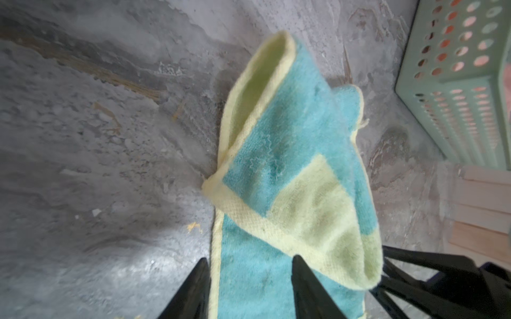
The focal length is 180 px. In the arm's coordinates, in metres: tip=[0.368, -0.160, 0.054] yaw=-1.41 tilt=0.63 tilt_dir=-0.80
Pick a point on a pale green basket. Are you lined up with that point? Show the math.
Pale green basket: pixel (449, 87)
Going straight down, the gripper lands at: (220, 234)
Gap right in the picture: about 0.233 m
Gap up in the picture: about 0.114 m
Picture right, in the arm's axes = (cos(yaw), sin(yaw)) = (cos(-1.41), sin(-1.41)) = (0.160, -0.987)
Picture up, in the arm's axes = (-sin(yaw), cos(yaw)) = (0.987, 0.160)
Move = gap right * picture right + gap up * picture up = 0.233 * (0.160, -0.987) + 0.114 * (0.987, 0.160) = (0.150, -0.212) m
New position = tip + move = (0.368, -0.160) + (0.150, -0.212) = (0.518, -0.372) m
Distance to move = sqrt(0.150^2 + (-0.212)^2) = 0.260 m
Lined up (within 0.02 m)? 0.260 >= 0.02, so no
